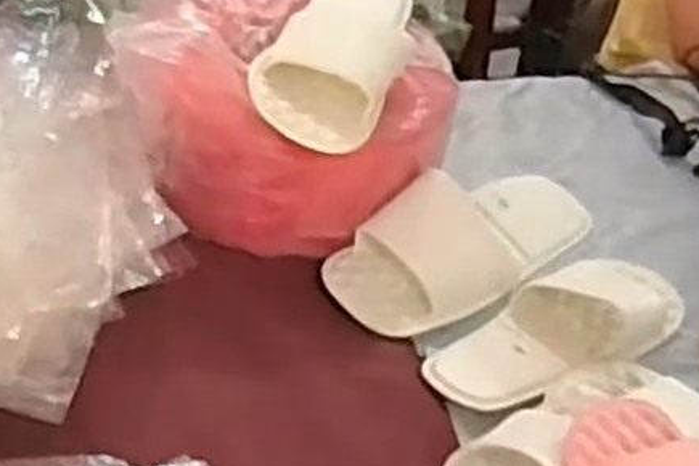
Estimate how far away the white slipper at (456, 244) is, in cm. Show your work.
Opposite edges: (353, 318), (543, 176)
True size across the line of sight ~ 19.8 cm
Size in the image = sqrt((543 - 353)**2 + (318 - 176)**2) = 237 px
Focal length ~ 1100 px
Depth = focal length * true size / size in the image = 1100 * 19.8 / 237 = 91.9 cm
